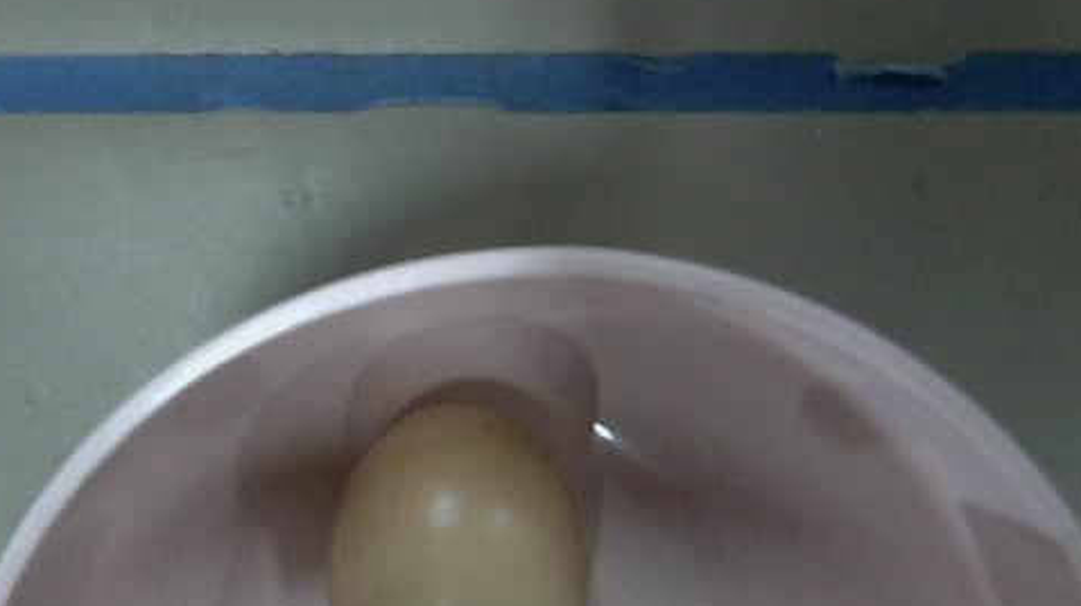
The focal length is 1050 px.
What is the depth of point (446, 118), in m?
0.168
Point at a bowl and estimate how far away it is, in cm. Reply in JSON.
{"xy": [799, 503], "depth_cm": 16.4}
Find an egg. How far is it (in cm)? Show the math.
Pixel: (457, 570)
Endpoints: (329, 581), (586, 581)
Span in the image = 586 - 329 = 257 px
True span ≈ 3.8 cm
Distance from the camera = focal length × true span / span in the image = 1050 × 3.8 / 257 = 15.5 cm
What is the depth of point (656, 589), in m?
0.179
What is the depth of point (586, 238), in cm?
17.2
